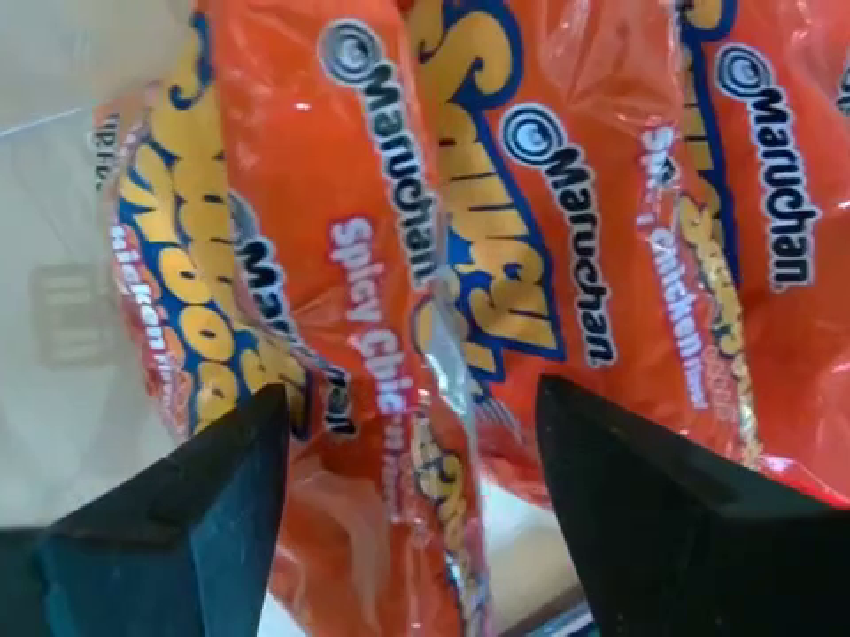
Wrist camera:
Q: left or right of the gripper, the orange Maruchan packet @ 592,291?
A. right
B. left
A: A
Q: The gripper should point straight at the orange-backed packet @ 379,574. How far must it move in each in-plane direction?
A. left 0.004 m, then up 0.021 m
B. left 0.004 m, then down 0.021 m
A: B
